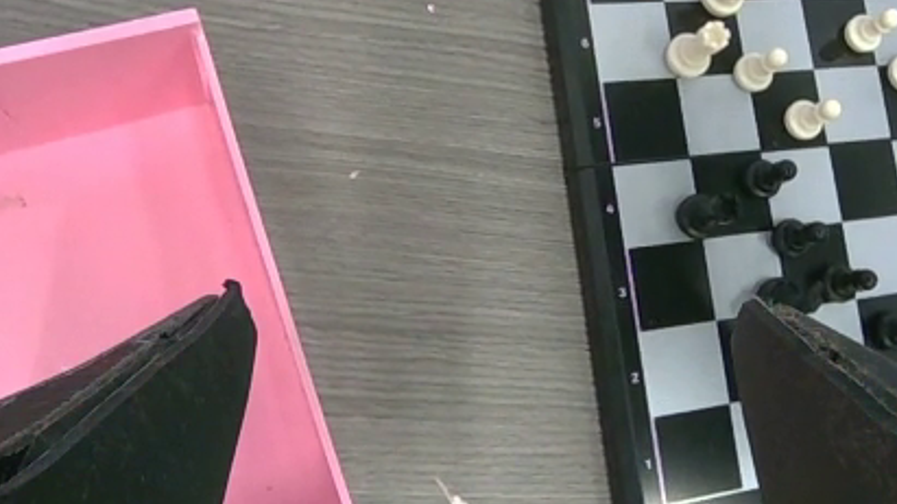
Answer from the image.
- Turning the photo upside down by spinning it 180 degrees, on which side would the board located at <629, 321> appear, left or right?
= left
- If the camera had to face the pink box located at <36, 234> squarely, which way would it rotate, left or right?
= left
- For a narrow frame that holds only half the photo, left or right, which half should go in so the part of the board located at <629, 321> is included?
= right
